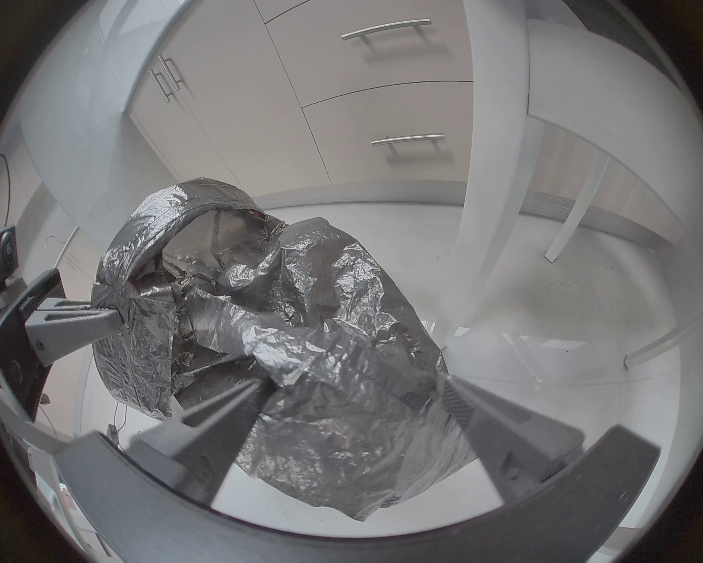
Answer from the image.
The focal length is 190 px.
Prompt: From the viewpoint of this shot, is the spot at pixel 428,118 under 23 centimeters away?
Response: no

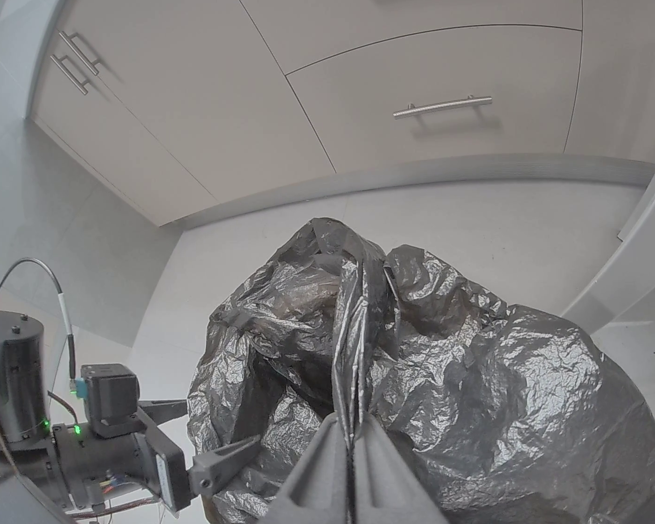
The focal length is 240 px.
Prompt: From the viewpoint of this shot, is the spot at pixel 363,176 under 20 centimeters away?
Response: no

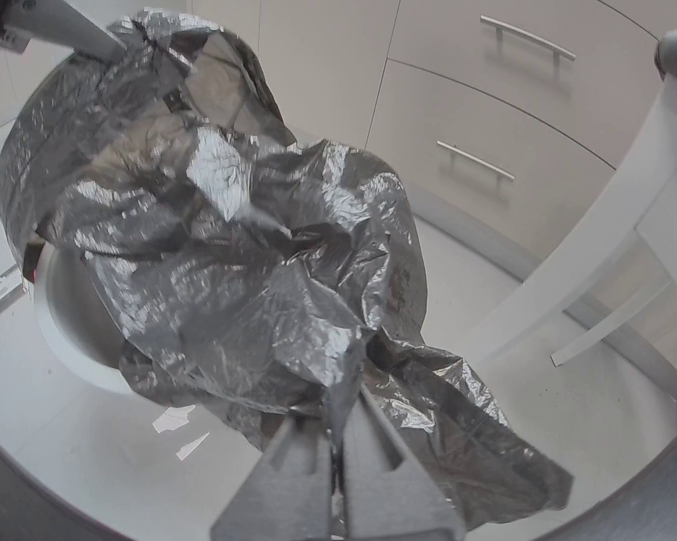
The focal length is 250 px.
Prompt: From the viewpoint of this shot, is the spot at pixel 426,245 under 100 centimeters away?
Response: yes

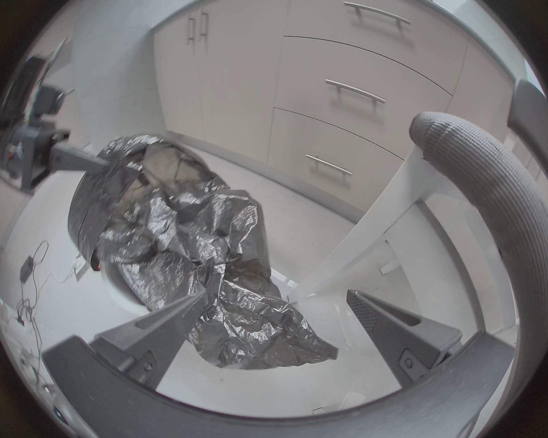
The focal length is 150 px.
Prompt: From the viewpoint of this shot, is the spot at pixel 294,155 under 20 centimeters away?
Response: no

